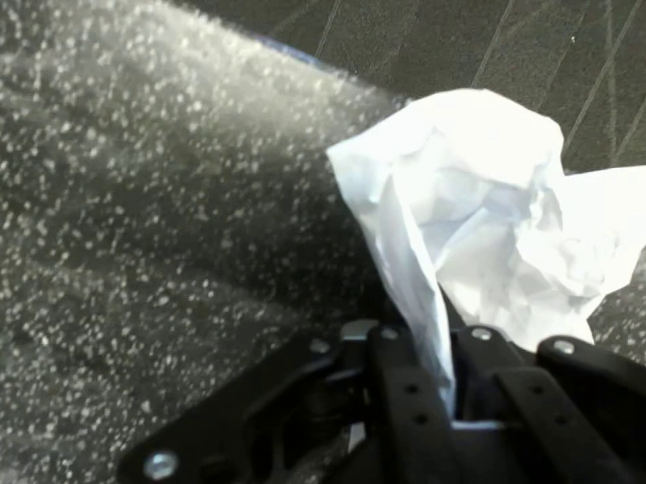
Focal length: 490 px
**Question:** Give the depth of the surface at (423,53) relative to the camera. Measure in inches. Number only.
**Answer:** 38.2

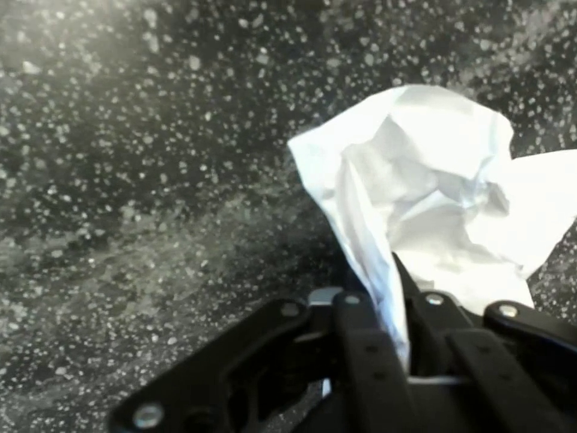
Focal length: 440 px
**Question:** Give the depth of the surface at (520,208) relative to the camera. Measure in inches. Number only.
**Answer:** 6.1

